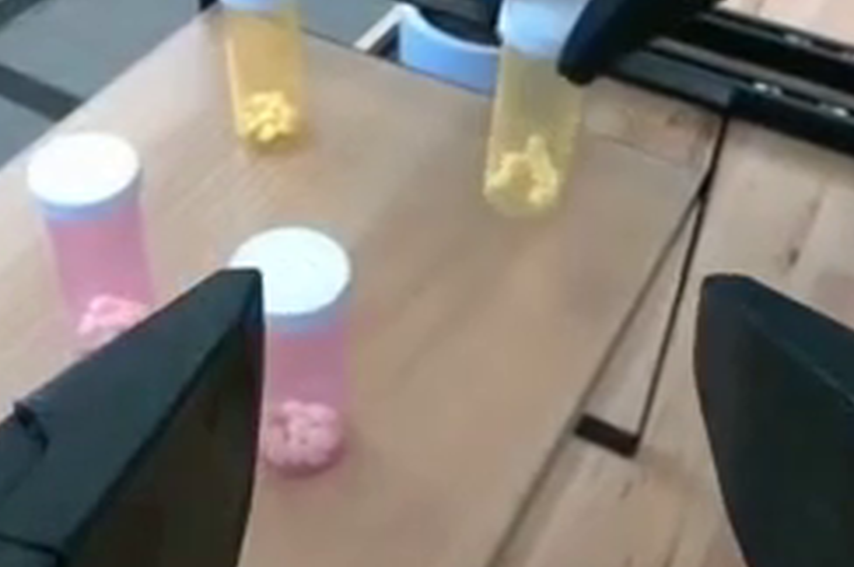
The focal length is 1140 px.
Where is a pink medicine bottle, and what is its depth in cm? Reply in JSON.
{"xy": [85, 169], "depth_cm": 27.7}
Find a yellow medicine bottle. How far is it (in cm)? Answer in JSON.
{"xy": [537, 99], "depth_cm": 32.2}
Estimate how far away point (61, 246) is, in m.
0.28
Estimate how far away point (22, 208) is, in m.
0.35
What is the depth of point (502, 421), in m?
0.29
